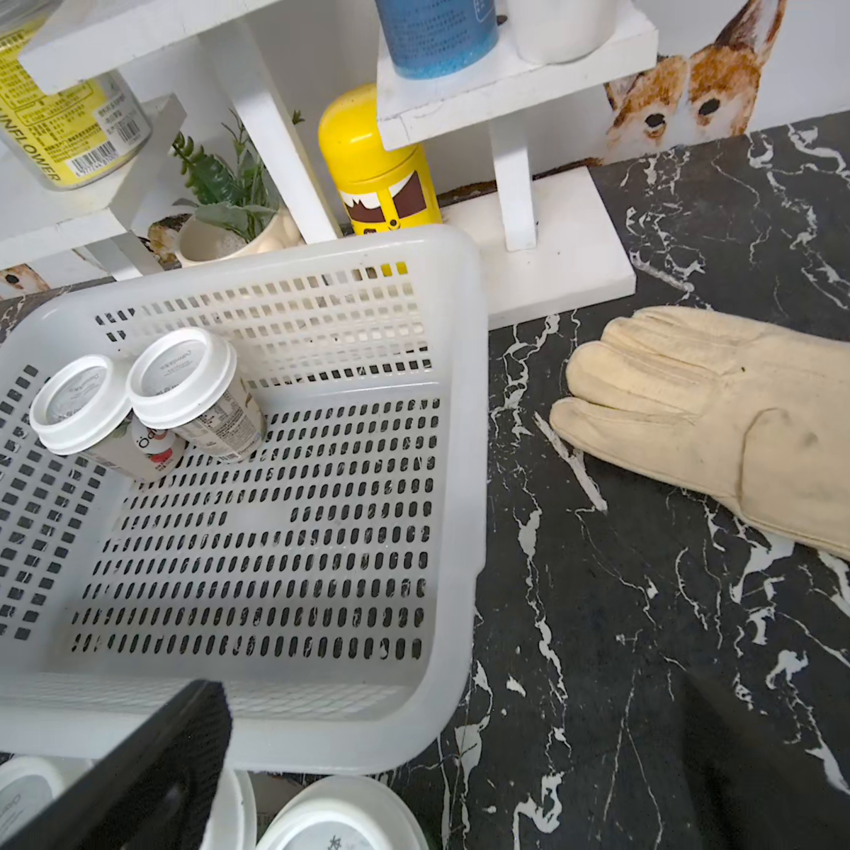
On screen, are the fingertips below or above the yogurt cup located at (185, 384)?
below

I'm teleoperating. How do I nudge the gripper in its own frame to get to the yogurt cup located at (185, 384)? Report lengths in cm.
16.7 cm left; 2.1 cm down; 21.4 cm forward

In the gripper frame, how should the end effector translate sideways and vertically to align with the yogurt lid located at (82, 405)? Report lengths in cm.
25.8 cm left; 4.6 cm down

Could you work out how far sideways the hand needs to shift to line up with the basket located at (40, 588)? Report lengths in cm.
28.2 cm left

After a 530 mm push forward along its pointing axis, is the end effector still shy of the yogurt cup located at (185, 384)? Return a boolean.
false

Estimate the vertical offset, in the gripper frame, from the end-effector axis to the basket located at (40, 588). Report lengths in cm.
14.7 cm down

